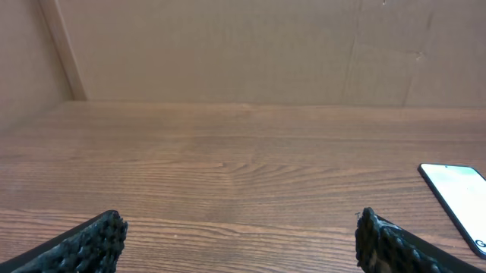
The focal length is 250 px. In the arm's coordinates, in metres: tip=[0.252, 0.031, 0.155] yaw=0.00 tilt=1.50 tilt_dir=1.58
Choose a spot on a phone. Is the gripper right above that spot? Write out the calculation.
Phone: at (456, 182)
Spot straight below the gripper: below the picture
Error right in the picture ≈ 0.297 m
Error up in the picture ≈ 0.201 m
Picture right, in the arm's axes = (cos(yaw), sin(yaw)) = (cos(0.00), sin(0.00)) = (1.000, 0.000)
Picture up, in the arm's axes = (-sin(yaw), cos(yaw)) = (0.000, 1.000)
Move = error right · picture right + error up · picture up = 0.297 · (1.000, 0.000) + 0.201 · (0.000, 1.000) = (0.297, 0.201) m
New position = tip + move = (0.252, 0.031) + (0.297, 0.201) = (0.549, 0.232) m
Length of the move = √(0.297² + 0.201²) = 0.359 m
Lined up (within 0.02 m)? 0.359 ≥ 0.02, so no
